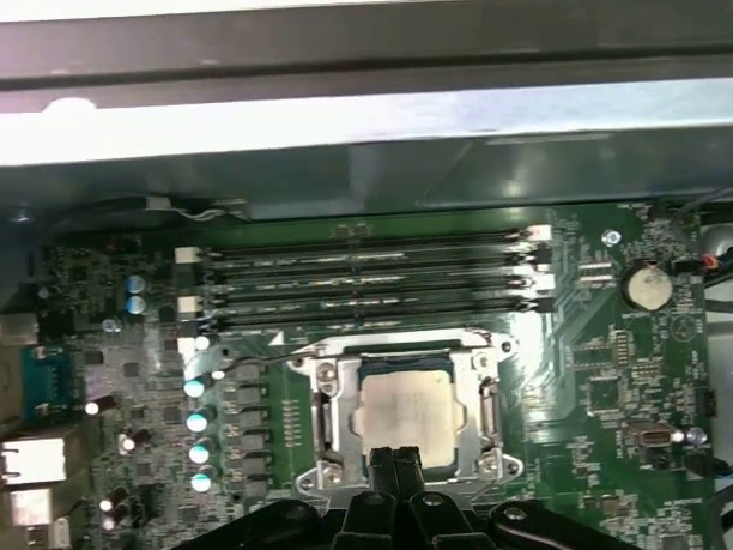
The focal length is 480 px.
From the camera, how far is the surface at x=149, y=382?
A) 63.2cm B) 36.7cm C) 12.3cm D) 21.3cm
D
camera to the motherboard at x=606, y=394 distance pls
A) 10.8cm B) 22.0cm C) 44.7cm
B
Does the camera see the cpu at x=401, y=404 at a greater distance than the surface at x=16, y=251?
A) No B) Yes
B
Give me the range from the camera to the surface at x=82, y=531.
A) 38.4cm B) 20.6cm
B
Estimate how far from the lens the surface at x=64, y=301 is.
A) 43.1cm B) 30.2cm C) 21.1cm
C
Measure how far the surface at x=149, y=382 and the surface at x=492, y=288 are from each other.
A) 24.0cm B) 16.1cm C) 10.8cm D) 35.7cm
B
